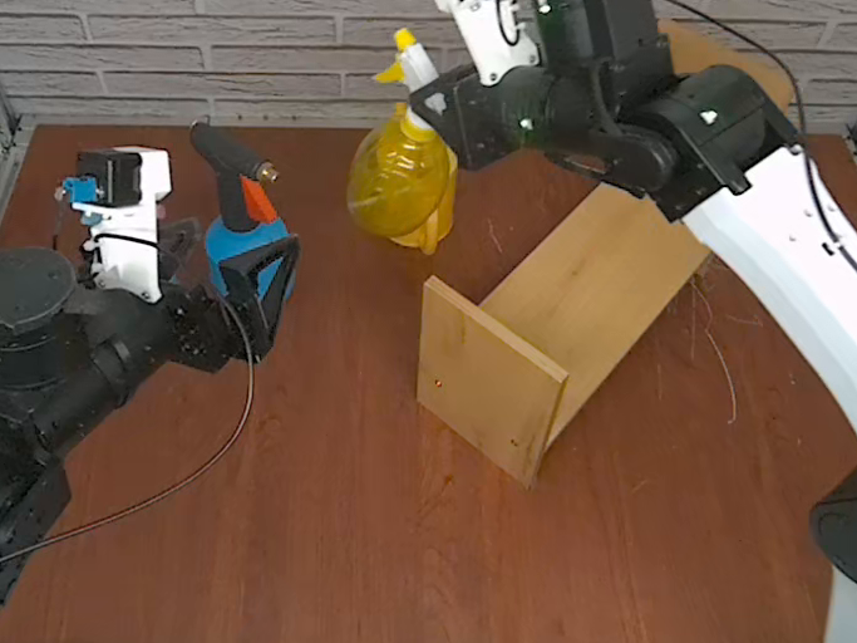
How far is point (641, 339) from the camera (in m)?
0.947
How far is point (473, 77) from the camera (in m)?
0.625
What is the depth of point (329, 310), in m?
1.039
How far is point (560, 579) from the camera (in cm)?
86.1
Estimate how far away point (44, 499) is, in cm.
46.7
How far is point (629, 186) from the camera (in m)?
0.528
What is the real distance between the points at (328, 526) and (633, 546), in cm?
29.7
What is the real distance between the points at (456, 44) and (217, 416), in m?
0.548
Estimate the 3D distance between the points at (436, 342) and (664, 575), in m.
0.316
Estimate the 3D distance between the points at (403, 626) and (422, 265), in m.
0.405
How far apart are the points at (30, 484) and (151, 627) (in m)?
0.441
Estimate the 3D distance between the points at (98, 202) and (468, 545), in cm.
54.1
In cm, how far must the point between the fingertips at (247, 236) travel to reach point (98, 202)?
13.8
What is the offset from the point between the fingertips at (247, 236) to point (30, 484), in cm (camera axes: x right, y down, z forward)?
-8.3, 12.2, -17.8
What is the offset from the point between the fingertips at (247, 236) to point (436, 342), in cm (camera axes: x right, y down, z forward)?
14.3, 10.2, 19.8
